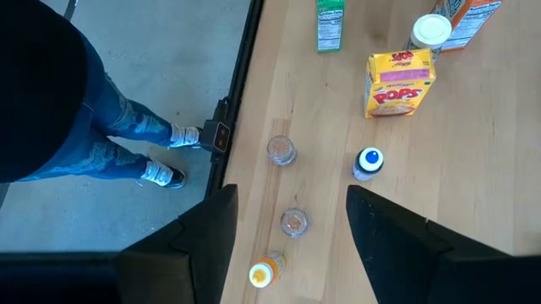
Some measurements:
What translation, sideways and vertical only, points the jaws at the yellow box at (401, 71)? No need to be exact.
Just 15cm to the right and 3cm up.

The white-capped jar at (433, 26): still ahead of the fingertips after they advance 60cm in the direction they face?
No.

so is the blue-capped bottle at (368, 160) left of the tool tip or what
No.

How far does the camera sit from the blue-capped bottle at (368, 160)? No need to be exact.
The depth is 33cm.

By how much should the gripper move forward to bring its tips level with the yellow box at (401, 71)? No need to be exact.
24cm forward.

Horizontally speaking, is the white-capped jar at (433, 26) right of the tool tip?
Yes.

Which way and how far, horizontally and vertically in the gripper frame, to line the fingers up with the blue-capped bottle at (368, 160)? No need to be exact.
Shift 11cm to the right and 7cm down.

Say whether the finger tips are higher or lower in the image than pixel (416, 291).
In the image, the finger tips appear higher than pixel (416, 291).

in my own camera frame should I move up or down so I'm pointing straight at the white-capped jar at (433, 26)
Up.

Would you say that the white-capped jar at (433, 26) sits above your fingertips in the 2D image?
Yes.

